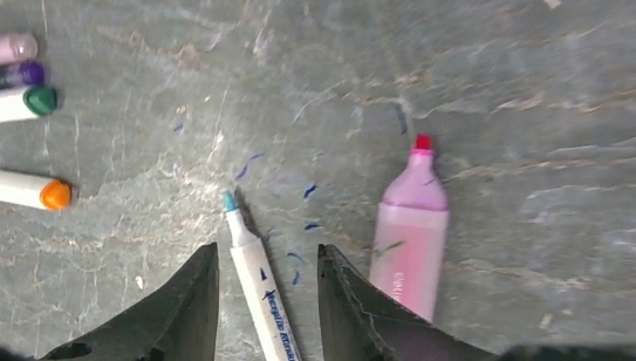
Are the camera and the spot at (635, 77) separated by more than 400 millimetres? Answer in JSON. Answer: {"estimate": false}
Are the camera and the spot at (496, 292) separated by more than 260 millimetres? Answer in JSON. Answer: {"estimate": false}
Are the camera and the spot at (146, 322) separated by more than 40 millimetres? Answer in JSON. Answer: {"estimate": true}
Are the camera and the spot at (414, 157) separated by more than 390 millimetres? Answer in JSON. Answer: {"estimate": false}
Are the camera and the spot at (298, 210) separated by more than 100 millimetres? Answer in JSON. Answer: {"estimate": true}
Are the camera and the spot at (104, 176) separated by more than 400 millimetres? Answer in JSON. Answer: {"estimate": false}
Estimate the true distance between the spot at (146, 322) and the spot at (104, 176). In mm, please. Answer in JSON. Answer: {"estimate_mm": 138}
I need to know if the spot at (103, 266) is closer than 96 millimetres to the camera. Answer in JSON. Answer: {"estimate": false}
